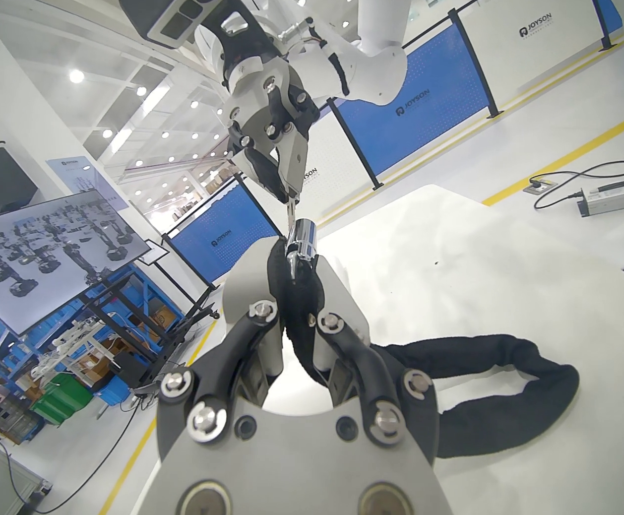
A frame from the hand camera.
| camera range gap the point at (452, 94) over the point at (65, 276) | 2.9 feet |
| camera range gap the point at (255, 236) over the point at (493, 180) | 6.1 feet |
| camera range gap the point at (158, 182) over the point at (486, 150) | 8.6 feet |
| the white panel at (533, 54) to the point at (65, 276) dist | 16.3 feet |
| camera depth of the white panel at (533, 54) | 7.8 feet |
